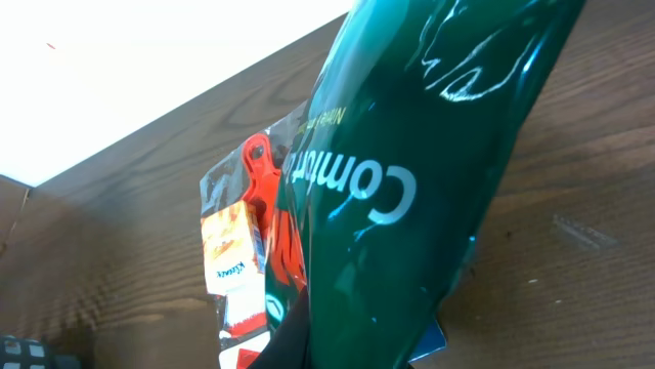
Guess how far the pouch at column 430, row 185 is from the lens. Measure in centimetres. About 5.8cm
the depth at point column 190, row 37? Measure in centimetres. About 48.0cm
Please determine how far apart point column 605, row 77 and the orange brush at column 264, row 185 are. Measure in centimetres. About 32.2cm
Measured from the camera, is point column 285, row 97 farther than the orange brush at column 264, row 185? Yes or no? Yes
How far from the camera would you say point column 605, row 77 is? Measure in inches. About 10.8in
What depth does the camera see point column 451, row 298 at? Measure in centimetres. About 24.6cm
